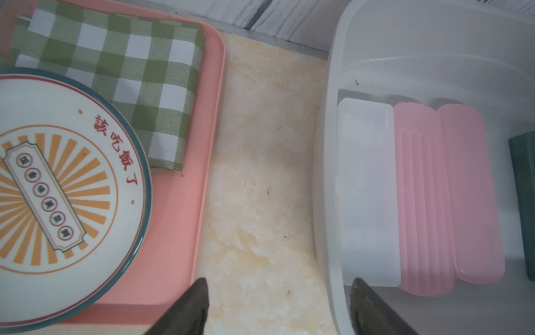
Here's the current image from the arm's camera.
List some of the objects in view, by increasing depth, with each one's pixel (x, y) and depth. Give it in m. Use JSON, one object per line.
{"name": "pink tray", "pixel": [163, 267], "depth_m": 0.188}
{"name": "green checkered cloth", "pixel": [148, 69], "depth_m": 0.202}
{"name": "white plastic bin", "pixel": [366, 192], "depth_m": 0.208}
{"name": "pink tray", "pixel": [427, 258], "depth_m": 0.210}
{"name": "pink plastic case", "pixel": [479, 258], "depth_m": 0.226}

